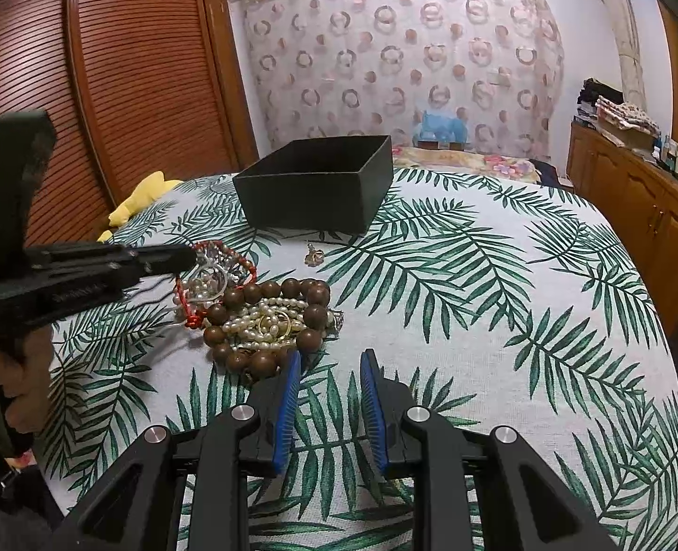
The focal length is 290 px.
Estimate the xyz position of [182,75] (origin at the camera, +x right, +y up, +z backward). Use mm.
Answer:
(-677, 891, -916)

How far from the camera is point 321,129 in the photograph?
2.088m

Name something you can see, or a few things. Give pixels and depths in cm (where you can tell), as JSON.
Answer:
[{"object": "slatted wooden door", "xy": [120, 87], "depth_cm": 65.8}, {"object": "brown wooden bead bracelet", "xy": [280, 294]}, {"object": "table", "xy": [497, 299], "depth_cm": 17.2}, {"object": "small charm", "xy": [315, 255], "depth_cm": 23.3}, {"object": "red bracelet", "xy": [219, 252]}]

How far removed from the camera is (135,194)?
2.086 ft

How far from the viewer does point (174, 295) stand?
0.224 m

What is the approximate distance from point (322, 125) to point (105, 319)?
221.4 centimetres

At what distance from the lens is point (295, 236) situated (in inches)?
10.42

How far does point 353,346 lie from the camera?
0.534 feet

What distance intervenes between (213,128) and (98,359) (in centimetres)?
134.1

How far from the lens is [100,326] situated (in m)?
0.205

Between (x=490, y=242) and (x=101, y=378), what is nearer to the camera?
(x=101, y=378)

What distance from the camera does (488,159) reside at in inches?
47.17

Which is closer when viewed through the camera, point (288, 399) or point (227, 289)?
point (288, 399)

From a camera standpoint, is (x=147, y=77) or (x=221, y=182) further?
(x=147, y=77)

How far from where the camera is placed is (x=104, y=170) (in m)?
0.711

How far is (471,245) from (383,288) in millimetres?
88

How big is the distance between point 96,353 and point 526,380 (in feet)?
1.029

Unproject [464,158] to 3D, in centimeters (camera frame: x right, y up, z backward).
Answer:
(59.4, 55.7, -121.4)
